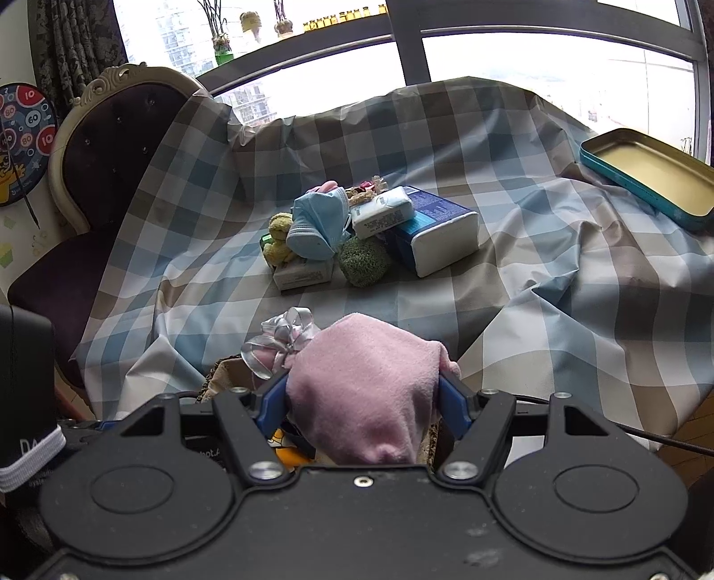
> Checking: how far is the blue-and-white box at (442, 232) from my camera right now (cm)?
~37.6 centimeters.
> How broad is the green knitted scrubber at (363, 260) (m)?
~0.058 meters.
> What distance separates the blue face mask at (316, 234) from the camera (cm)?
~38.5 centimeters.
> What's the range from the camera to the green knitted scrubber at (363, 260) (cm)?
~38.4 centimeters.
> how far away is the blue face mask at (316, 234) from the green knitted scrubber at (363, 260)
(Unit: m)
~0.063 meters.
